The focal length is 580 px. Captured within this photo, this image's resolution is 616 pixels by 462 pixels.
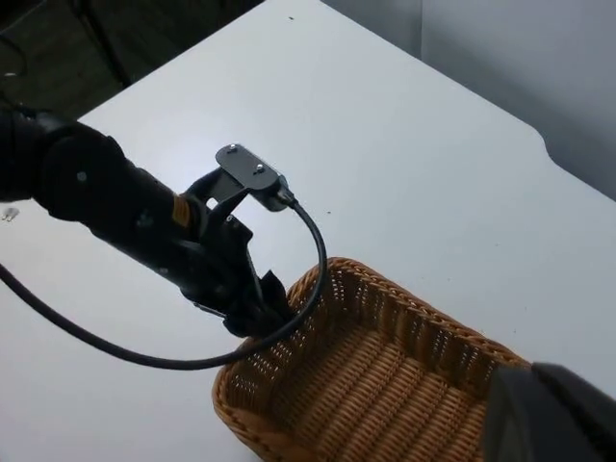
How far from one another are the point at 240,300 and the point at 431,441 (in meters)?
0.23

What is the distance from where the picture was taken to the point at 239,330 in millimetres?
477

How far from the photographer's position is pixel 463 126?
74.8 centimetres

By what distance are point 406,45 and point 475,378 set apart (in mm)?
579

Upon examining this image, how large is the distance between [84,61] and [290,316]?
201.9cm

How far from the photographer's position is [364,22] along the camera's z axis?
3.205 ft

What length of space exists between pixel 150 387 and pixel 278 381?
139 mm

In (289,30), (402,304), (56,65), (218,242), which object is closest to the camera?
(218,242)

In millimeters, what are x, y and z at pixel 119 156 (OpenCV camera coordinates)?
(-113, -55, 357)

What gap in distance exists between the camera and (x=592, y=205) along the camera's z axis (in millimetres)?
659

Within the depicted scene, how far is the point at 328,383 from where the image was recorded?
1.906ft

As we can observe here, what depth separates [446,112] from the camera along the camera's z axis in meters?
0.77

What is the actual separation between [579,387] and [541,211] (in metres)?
0.60

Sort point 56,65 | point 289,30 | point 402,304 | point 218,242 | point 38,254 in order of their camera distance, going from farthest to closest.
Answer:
point 56,65 → point 289,30 → point 38,254 → point 402,304 → point 218,242

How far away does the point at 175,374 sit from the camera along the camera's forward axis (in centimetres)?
61.8

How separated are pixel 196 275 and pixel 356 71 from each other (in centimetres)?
50.9

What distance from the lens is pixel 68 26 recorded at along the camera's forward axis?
2328 millimetres

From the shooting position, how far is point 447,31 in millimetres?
827

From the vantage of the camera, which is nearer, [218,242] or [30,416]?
[218,242]

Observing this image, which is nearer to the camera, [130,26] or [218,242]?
[218,242]

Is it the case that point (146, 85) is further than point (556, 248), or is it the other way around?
point (146, 85)

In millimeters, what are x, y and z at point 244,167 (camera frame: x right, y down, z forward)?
(-48, -62, 457)

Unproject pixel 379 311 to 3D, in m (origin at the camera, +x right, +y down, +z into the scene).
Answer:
(0.072, 0.064, 0.585)
